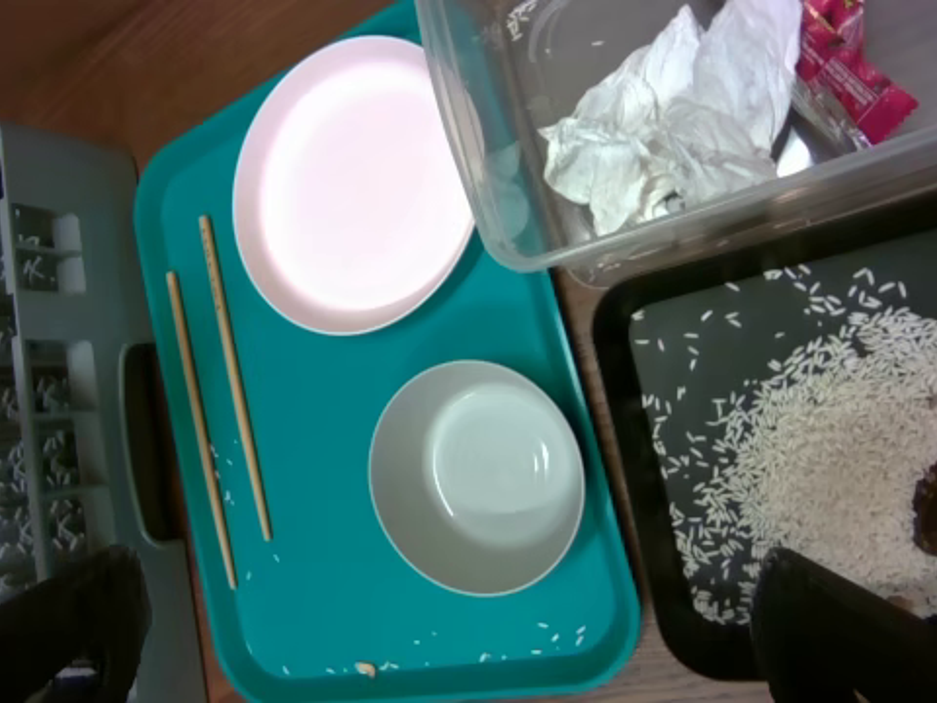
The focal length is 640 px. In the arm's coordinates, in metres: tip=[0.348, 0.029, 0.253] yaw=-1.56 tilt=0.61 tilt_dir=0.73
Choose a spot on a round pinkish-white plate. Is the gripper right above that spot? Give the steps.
Round pinkish-white plate: pixel (350, 207)
Where the gripper would land: (659, 427)
Error right in the image ≈ -0.191 m
Error up in the image ≈ 0.132 m
Image right, in the arm's axes = (cos(yaw), sin(yaw)) = (cos(-1.56), sin(-1.56)) = (0.011, -1.000)
Image up, in the arm's axes = (-sin(yaw), cos(yaw)) = (1.000, 0.011)
Move = error right · image right + error up · image up = -0.191 · (0.011, -1.000) + 0.132 · (1.000, 0.011) = (0.130, 0.192) m
Target = tip + move = (0.348, 0.029) + (0.130, 0.192) = (0.478, 0.221) m
Length of the move = √(0.130² + 0.192²) = 0.232 m
Lined up (within 0.02 m)? 0.232 ≥ 0.02, so no
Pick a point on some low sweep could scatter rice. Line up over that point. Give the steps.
Low sweep could scatter rice: pixel (814, 452)
Where the gripper would land: (659, 427)
Error right in the image ≈ 0.070 m
Error up in the image ≈ -0.008 m
Image right, in the arm's axes = (cos(yaw), sin(yaw)) = (cos(-1.56), sin(-1.56)) = (0.011, -1.000)
Image up, in the arm's axes = (-sin(yaw), cos(yaw)) = (1.000, 0.011)
Move = error right · image right + error up · image up = 0.070 · (0.011, -1.000) + (-0.008) · (1.000, 0.011) = (-0.007, -0.070) m
Target = tip + move = (0.348, 0.029) + (-0.007, -0.070) = (0.341, -0.041) m
Length of the move = √((-0.007)² + (-0.070)²) = 0.070 m
Lined up before moving (within 0.02 m)? 0.070 ≥ 0.02, so no
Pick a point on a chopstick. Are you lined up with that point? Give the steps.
Chopstick: pixel (207, 231)
Where the gripper would land: (659, 427)
Error right in the image ≈ -0.319 m
Error up in the image ≈ 0.128 m
Image right, in the arm's axes = (cos(yaw), sin(yaw)) = (cos(-1.56), sin(-1.56)) = (0.011, -1.000)
Image up, in the arm's axes = (-sin(yaw), cos(yaw)) = (1.000, 0.011)
Move = error right · image right + error up · image up = -0.319 · (0.011, -1.000) + 0.128 · (1.000, 0.011) = (0.124, 0.320) m
Target = tip + move = (0.348, 0.029) + (0.124, 0.320) = (0.472, 0.349) m
Length of the move = √(0.124² + 0.320²) = 0.343 m
Lined up (within 0.02 m)? 0.343 ≥ 0.02, so no
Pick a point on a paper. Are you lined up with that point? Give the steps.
Paper: pixel (668, 135)
Where the gripper would land: (659, 427)
Error right in the image ≈ 0.011 m
Error up in the image ≈ 0.129 m
Image right, in the arm's axes = (cos(yaw), sin(yaw)) = (cos(-1.56), sin(-1.56)) = (0.011, -1.000)
Image up, in the arm's axes = (-sin(yaw), cos(yaw)) = (1.000, 0.011)
Move = error right · image right + error up · image up = 0.011 · (0.011, -1.000) + 0.129 · (1.000, 0.011) = (0.129, -0.010) m
Target = tip + move = (0.348, 0.029) + (0.129, -0.010) = (0.477, 0.019) m
Length of the move = √(0.129² + (-0.010)²) = 0.129 m
Lined up (within 0.02 m)? 0.129 ≥ 0.02, so no
